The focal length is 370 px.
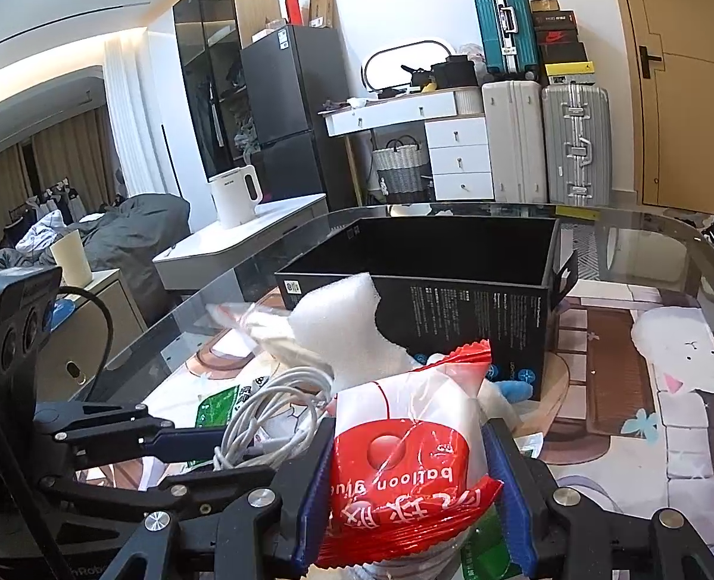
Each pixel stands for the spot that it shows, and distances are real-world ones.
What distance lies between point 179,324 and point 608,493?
45.4cm

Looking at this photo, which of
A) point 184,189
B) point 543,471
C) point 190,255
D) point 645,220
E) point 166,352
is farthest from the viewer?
point 184,189

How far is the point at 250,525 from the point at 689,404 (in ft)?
0.751

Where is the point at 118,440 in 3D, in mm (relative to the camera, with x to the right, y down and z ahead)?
(-126, 70, 147)

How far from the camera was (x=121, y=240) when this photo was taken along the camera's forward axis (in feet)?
5.140

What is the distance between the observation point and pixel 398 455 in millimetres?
91

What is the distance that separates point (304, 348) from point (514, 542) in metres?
0.123

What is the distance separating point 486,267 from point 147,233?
1.852 metres

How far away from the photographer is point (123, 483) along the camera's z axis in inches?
7.54

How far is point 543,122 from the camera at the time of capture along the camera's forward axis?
1516mm

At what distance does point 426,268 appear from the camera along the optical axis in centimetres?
31.0

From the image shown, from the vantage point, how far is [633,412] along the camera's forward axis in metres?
0.151

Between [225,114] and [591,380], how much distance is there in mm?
3127

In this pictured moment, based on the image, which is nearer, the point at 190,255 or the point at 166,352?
the point at 166,352

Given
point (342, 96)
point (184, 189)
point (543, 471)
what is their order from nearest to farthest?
point (543, 471)
point (342, 96)
point (184, 189)

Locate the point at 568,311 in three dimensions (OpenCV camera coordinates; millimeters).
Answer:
(164, 13, 251)

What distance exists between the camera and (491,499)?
0.075 m

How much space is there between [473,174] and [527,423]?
189.8cm

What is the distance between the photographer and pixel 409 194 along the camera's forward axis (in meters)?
2.148

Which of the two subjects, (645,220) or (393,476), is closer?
(393,476)

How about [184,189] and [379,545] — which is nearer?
[379,545]

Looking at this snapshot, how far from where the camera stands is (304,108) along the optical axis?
211.5 cm

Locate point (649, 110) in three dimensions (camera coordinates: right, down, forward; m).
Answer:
(1.619, -1.151, 1.441)
